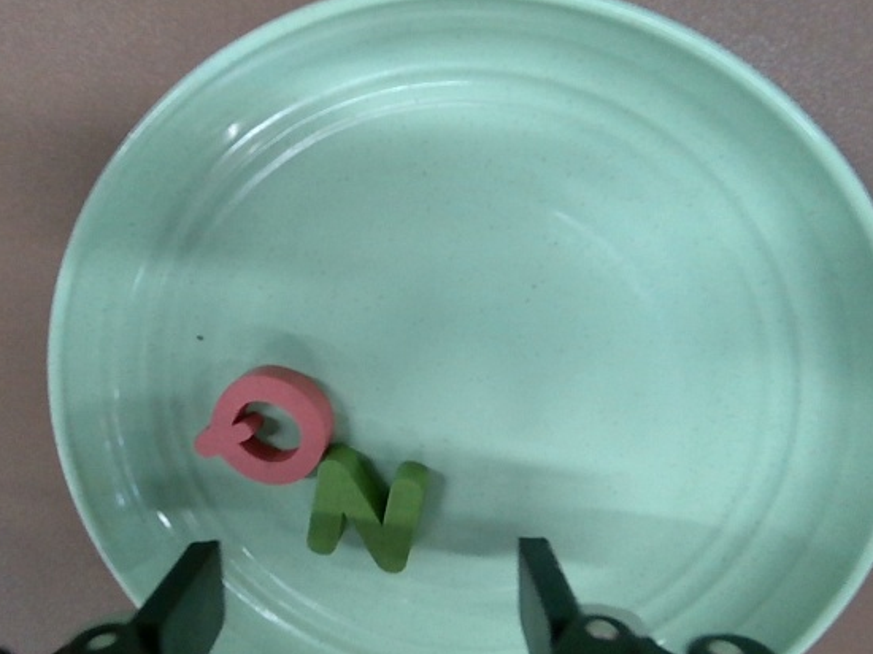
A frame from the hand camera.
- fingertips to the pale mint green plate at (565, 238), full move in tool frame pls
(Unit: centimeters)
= 4.8 right / 8.4 up / 0.8 back
